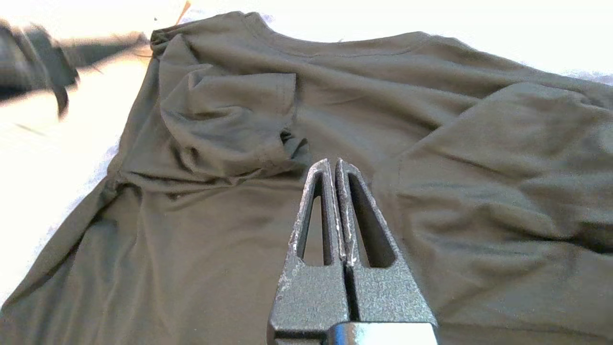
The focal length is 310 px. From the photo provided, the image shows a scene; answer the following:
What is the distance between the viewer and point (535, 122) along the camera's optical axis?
0.679ft

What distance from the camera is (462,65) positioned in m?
0.252

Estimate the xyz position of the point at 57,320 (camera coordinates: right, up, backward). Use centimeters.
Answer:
(-21.8, -12.7, -26.6)

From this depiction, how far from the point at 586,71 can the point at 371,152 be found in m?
0.168

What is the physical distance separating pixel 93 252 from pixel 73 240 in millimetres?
23

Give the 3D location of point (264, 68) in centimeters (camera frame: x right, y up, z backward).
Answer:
(-4.4, 10.7, -31.1)

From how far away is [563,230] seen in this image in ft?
0.572

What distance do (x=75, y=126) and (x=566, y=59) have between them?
1.706 feet

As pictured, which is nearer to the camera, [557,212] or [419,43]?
[557,212]

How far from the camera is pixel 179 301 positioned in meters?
0.244

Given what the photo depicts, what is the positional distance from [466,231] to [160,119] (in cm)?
29.3

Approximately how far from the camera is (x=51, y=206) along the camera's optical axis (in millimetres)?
337

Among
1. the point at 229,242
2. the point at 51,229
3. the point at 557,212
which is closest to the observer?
the point at 557,212

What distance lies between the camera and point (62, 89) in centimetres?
22.8

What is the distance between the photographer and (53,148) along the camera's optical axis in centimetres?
37.8

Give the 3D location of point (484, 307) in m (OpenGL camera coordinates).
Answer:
(0.105, -0.078, -0.179)

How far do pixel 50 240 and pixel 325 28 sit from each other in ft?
1.110

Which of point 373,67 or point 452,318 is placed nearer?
point 452,318

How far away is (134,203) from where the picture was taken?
293mm

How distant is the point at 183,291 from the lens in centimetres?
24.7

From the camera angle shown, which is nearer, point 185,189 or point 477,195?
point 477,195

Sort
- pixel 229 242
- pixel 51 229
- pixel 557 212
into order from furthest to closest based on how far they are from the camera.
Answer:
pixel 51 229, pixel 229 242, pixel 557 212

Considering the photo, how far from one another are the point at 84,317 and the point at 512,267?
329mm
